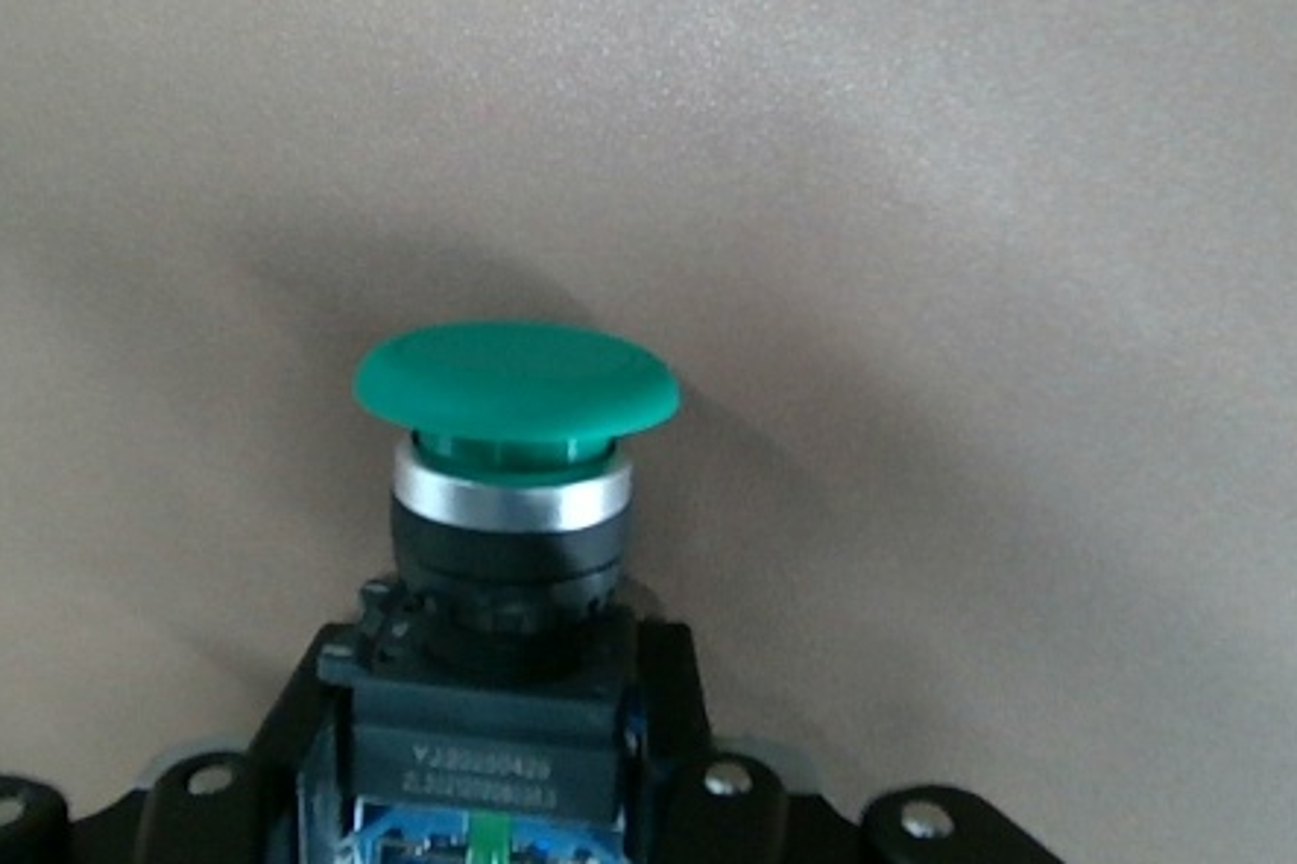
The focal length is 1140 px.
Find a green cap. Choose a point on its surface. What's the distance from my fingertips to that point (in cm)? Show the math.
Where the fingertips would meet: at (509, 695), depth ≈ 16.4 cm
Green cap: at (502, 402), depth ≈ 12.8 cm
Ahead = object depth - fingertip depth = 12.8 - 16.4 = -3.6 cm
Right of the fingertips ≈ 0.2 cm
Down from the fingertips ≈ -4.6 cm
Distance = sqrt(ahead^2 + right^2 + down^2) = sqrt((-3.6)^2 + 0.2^2 + (-4.6)^2) = 5.8 cm
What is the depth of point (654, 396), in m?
0.136
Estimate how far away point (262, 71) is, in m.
0.157
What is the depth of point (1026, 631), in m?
0.157
